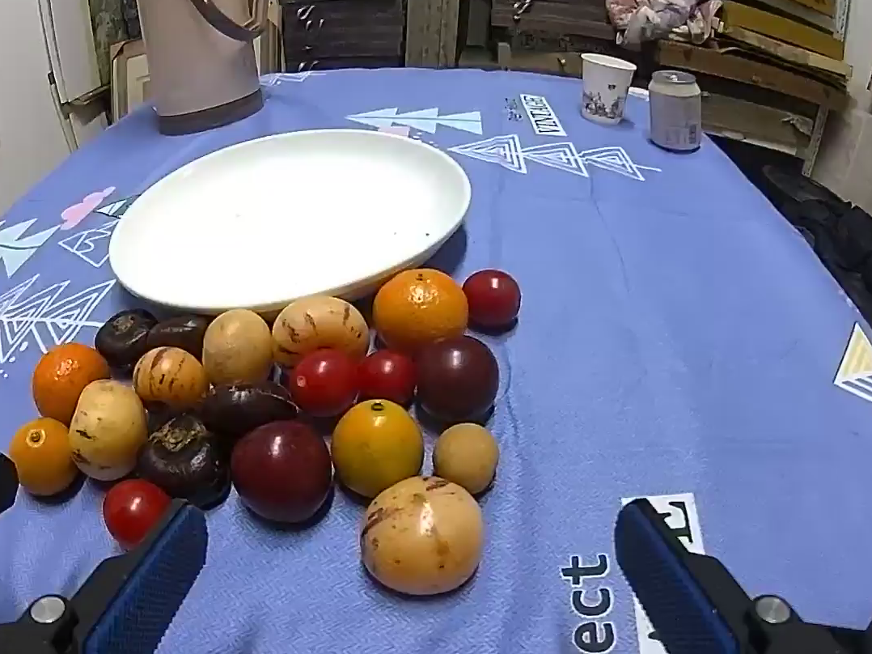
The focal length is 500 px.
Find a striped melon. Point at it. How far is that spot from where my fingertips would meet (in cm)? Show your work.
Where the fingertips would meet: at (412, 503), depth: about 12.9 cm
Striped melon: at (423, 535), depth: about 15.4 cm
Forward = object depth - fingertip depth = 15.4 - 12.9 = 2.5 cm
Right of the fingertips: about 0.4 cm
Down from the fingertips: about 1.8 cm
Straight-line distance = sqrt(forward^2 + right^2 + down^2) = sqrt(2.5^2 + 0.4^2 + 1.8^2) = 3.1 cm
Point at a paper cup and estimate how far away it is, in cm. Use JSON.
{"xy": [607, 86], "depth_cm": 51.0}
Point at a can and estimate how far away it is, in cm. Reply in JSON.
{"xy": [674, 110], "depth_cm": 45.2}
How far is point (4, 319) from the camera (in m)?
0.299
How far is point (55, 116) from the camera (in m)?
1.177
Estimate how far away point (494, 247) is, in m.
0.333
